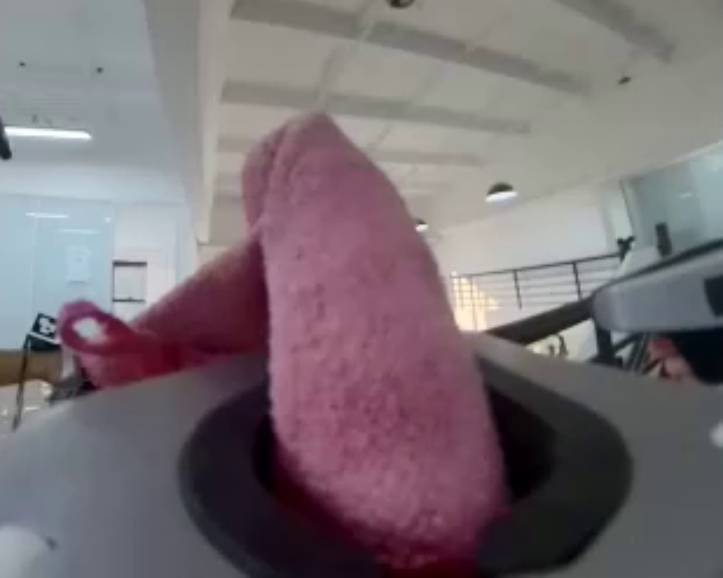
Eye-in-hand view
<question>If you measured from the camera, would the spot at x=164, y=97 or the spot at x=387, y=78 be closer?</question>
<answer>spot at x=164, y=97</answer>
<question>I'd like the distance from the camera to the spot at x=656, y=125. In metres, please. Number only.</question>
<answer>3.75</answer>
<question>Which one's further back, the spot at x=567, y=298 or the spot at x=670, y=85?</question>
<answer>spot at x=567, y=298</answer>
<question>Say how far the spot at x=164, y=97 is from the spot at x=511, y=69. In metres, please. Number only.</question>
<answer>4.13</answer>
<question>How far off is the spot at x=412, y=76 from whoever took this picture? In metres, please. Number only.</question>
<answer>3.88</answer>
